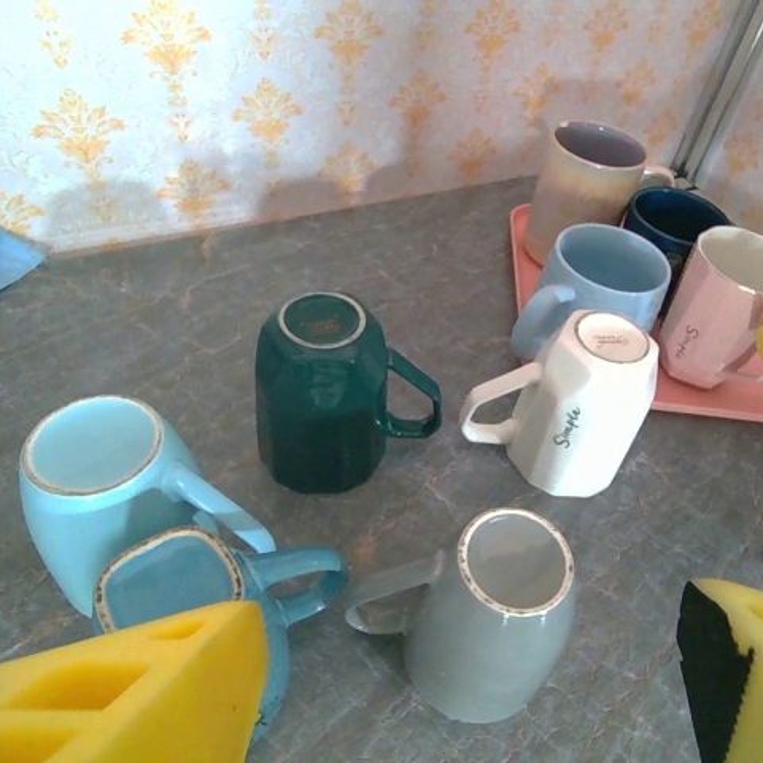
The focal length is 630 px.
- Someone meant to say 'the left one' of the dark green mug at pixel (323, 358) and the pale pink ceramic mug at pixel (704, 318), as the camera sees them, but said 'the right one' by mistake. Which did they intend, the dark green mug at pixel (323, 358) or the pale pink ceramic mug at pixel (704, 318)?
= the dark green mug
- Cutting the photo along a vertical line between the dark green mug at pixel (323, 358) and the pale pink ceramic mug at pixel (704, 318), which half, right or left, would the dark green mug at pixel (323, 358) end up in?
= left
